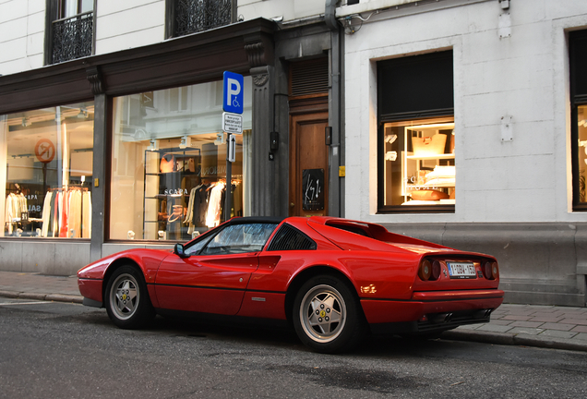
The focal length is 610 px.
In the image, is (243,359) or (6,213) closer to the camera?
(243,359)

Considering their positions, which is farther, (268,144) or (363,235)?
(268,144)

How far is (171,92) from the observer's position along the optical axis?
13.5 metres

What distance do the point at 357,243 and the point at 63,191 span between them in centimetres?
1188

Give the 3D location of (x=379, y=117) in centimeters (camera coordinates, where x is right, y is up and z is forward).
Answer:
(151, 143, 1071)

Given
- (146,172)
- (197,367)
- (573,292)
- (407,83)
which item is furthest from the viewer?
(146,172)

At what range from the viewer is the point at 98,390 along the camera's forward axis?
4152 mm

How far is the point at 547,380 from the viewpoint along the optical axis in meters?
4.51

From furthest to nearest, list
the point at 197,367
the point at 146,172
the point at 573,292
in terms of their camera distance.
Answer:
the point at 146,172 > the point at 573,292 > the point at 197,367

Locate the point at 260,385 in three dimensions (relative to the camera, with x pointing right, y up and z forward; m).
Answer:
(-0.23, -1.30, 4.28)

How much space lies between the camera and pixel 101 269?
23.1ft

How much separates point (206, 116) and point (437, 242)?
609cm

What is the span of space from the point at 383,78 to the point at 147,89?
5722mm

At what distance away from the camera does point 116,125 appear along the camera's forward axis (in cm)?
1441

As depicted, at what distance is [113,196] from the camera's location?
14.3 meters

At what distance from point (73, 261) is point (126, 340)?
28.8 feet

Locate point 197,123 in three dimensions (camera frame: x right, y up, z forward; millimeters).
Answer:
(-2110, 1666, 13352)

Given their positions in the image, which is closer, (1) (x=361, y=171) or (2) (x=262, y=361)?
(2) (x=262, y=361)

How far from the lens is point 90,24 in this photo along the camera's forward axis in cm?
1480

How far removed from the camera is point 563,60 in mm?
8734

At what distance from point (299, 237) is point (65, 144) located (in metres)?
11.6

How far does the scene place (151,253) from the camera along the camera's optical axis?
6.79 metres

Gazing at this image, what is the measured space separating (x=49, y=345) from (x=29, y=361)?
694 millimetres
